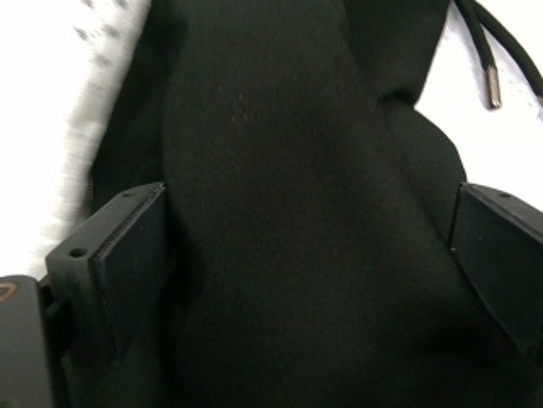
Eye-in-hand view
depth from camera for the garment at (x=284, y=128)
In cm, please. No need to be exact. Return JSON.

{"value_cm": 10}

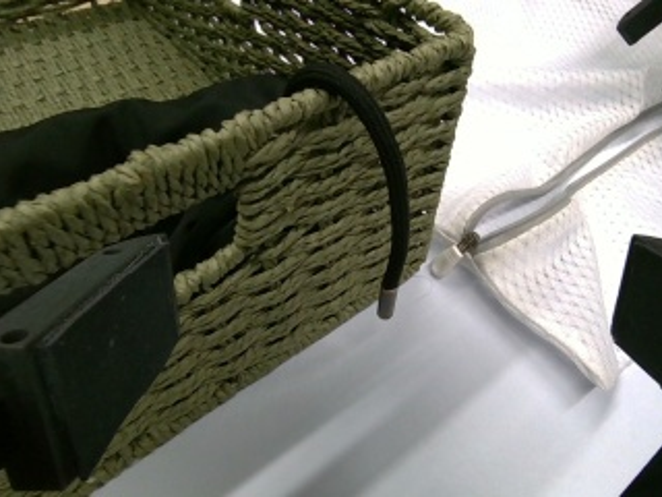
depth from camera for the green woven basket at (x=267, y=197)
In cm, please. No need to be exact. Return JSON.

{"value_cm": 13}

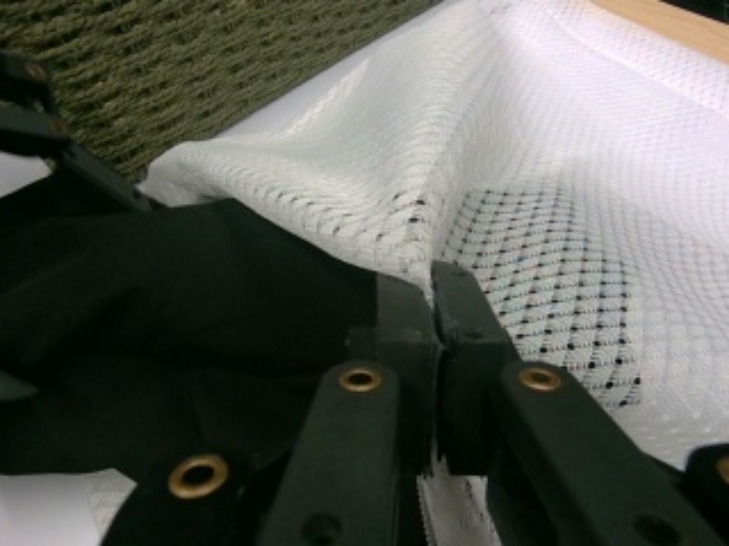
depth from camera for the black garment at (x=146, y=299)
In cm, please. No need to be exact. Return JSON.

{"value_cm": 19}

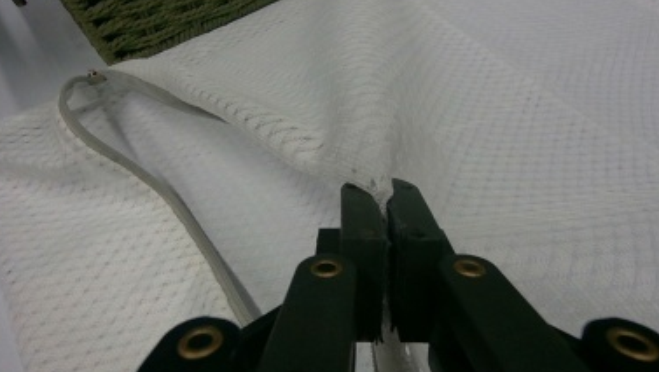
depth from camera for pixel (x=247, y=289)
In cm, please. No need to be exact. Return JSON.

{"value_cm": 18}

